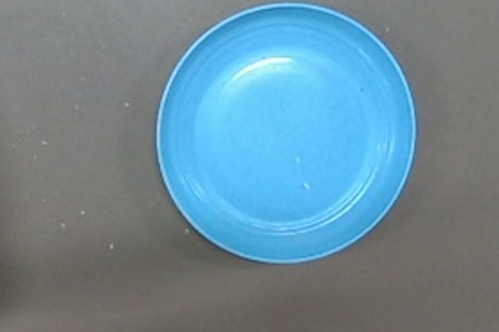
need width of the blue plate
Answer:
About 19.9 cm
